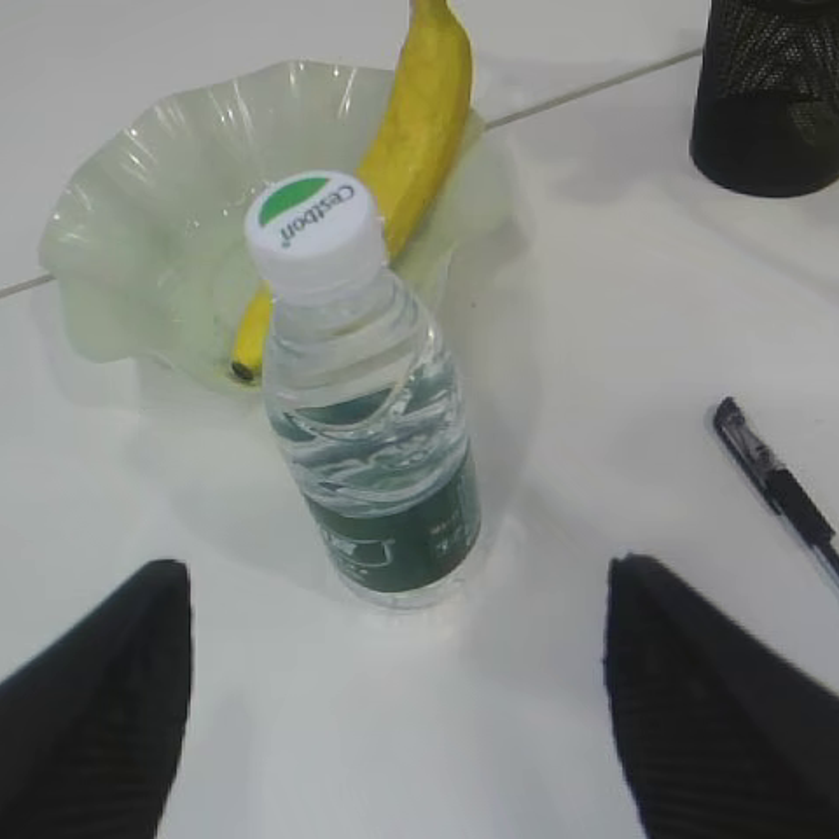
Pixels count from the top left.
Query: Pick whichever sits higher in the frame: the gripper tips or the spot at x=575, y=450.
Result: the spot at x=575, y=450
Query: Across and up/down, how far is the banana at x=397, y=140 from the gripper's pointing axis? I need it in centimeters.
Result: 0.3 centimeters right, 3.7 centimeters up
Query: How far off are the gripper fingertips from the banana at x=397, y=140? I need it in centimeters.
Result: 32.2 centimeters
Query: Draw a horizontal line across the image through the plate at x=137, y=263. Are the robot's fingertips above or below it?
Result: below
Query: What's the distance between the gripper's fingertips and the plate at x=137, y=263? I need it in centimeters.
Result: 35.8 centimeters
